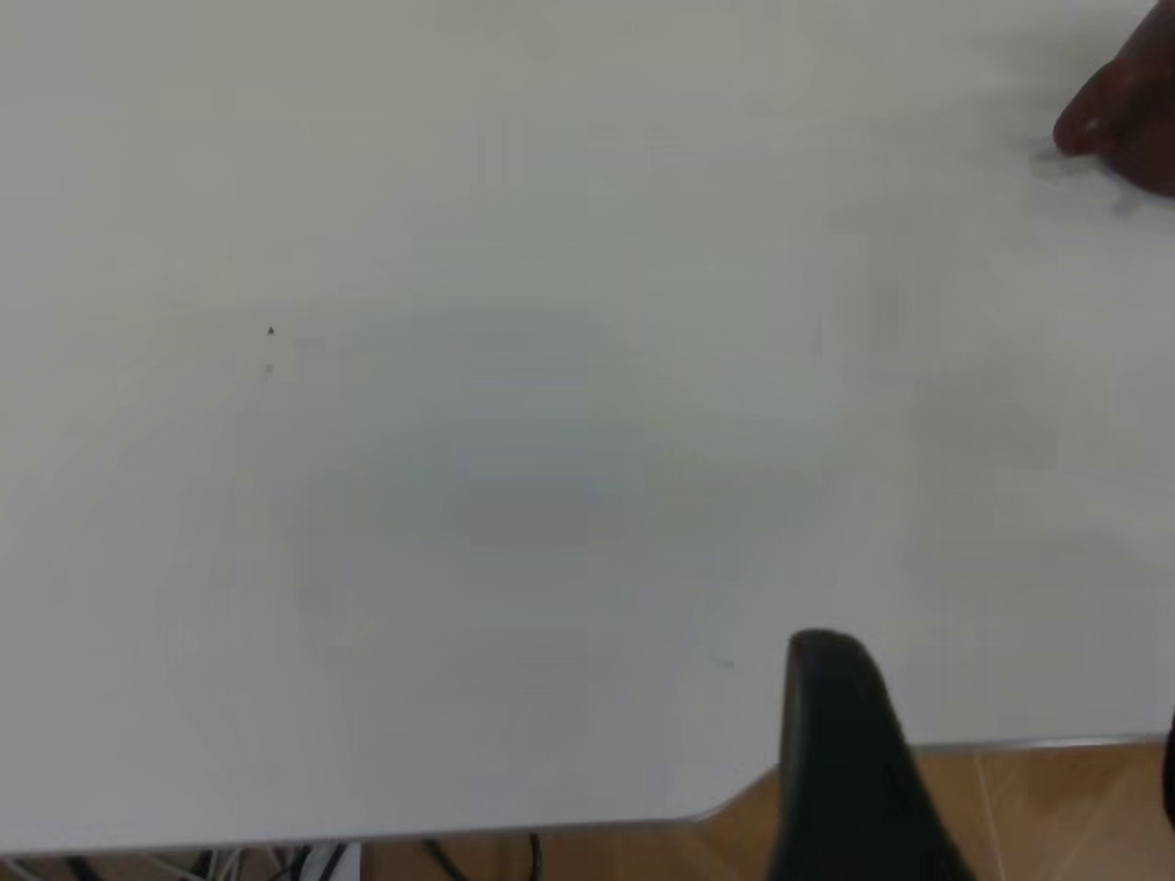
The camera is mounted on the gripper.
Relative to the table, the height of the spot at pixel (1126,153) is 17 mm.
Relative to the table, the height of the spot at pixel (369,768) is 0 mm.
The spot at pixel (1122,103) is 53 mm above the table.
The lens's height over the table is 467 mm.
